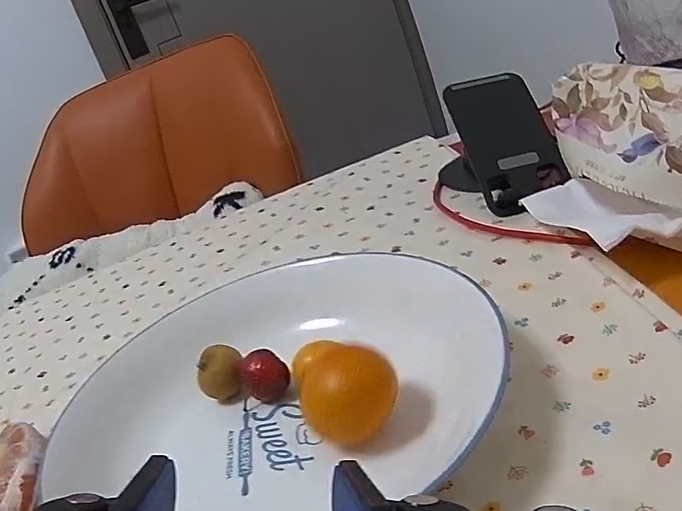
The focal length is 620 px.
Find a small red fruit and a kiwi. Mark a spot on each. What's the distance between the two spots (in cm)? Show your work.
Small red fruit: at (264, 375), depth: about 28.9 cm
Kiwi: at (218, 371), depth: about 30.3 cm
Difference in the image plane: about 2.2 cm
Depth difference = 30.3 - 28.9 = 1.4 cm
Distance = sqrt(difference in the image plane^2 + depth difference^2) = sqrt(2.2^2 + 1.4^2) = 2.6 cm
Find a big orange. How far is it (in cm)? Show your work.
Location: (348, 394)
Edge pixels: (326, 438), (371, 348)
Apparent span = sqrt((371 - 326)^2 + (438 - 348)^2) = 101 px
Actual span: about 4.0 cm
Depth = focal length * actual span / apparent span = 620 * 4.0 / 101 = 24.6 cm
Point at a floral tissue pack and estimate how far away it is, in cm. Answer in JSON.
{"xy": [667, 157], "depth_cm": 24.4}
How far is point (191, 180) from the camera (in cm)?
88.0
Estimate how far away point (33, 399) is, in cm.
41.3
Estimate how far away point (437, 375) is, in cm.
25.5
